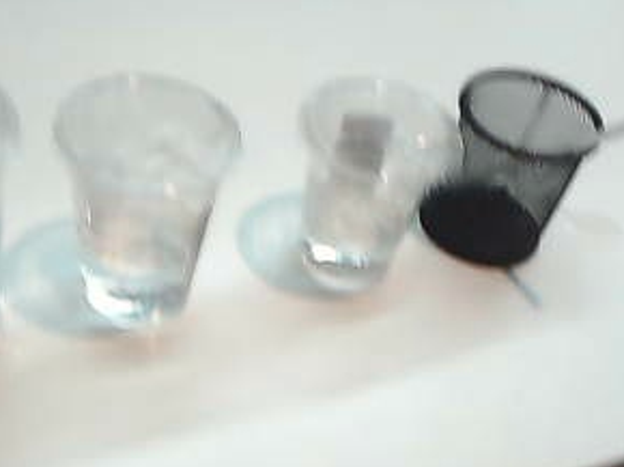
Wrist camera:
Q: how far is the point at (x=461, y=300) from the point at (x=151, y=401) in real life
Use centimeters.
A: 21.8 cm
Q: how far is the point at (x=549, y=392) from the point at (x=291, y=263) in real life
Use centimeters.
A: 17.7 cm
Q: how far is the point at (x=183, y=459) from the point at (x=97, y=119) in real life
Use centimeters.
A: 18.2 cm
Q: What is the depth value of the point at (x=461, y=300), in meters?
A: 0.633 m
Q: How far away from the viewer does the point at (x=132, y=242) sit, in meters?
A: 0.505 m
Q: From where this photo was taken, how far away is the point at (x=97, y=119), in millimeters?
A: 497 mm
